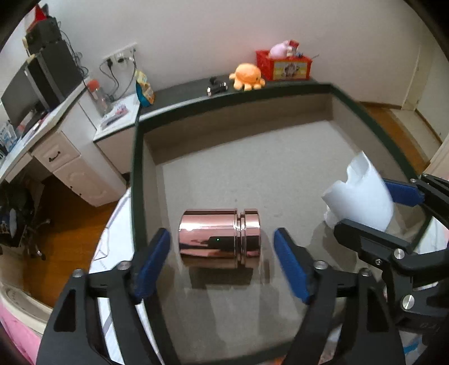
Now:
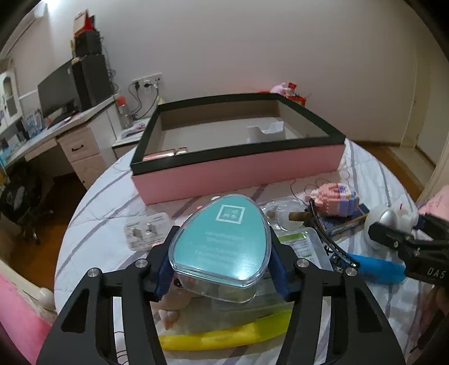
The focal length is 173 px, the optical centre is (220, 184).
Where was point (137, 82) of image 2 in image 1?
[109, 59]
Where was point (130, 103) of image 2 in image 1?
[104, 85]
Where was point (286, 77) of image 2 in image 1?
[287, 34]
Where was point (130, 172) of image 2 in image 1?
hidden
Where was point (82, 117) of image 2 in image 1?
[50, 121]
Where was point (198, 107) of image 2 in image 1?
[213, 114]
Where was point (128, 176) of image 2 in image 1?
hidden
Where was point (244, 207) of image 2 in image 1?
out of view
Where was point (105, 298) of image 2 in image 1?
on the gripper
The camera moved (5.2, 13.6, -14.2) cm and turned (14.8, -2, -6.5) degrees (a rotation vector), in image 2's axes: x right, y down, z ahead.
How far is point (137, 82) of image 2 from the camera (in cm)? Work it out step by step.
Same point in image 1: (109, 59)
Lens distortion: too large to triangulate
Depth by eye ≈ 103.2 cm
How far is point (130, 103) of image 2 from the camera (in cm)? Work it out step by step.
Same point in image 1: (104, 85)
Lens distortion: too large to triangulate
Depth by eye ≈ 112.5 cm
